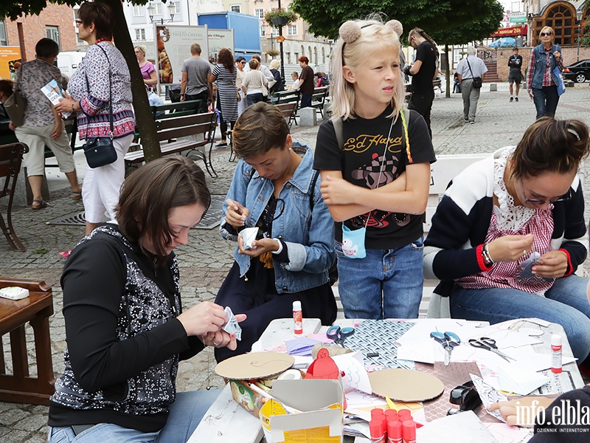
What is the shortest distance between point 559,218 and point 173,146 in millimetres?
6263

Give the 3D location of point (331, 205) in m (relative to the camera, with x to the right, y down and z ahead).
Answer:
(0.15, -0.07, 2.64)

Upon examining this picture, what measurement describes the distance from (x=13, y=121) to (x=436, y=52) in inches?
266

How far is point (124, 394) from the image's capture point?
75.8 inches

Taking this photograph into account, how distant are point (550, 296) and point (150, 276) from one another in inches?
71.7

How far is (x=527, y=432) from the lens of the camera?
1.56 m

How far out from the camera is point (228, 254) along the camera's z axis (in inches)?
227

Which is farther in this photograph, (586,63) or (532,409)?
(586,63)

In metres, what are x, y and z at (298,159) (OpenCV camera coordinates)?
(0.02, -0.30, 3.12)

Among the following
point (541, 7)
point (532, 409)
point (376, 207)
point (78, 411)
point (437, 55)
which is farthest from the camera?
point (541, 7)

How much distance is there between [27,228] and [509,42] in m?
72.8

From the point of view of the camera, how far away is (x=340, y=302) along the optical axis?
3463mm

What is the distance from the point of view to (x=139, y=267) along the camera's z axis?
6.47ft

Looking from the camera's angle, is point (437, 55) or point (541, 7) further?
point (541, 7)

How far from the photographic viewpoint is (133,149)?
10131 millimetres

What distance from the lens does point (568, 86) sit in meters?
32.0

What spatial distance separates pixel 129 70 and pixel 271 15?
35.6 m

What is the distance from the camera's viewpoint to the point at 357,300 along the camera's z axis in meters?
2.81

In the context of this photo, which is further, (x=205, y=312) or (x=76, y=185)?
(x=76, y=185)

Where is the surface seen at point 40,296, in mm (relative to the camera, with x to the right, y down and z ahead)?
(-1254, 370, 3131)

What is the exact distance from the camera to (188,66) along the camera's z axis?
1213 cm

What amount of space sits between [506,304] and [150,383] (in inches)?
58.3

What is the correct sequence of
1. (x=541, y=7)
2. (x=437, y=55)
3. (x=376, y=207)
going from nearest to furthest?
(x=376, y=207) < (x=437, y=55) < (x=541, y=7)
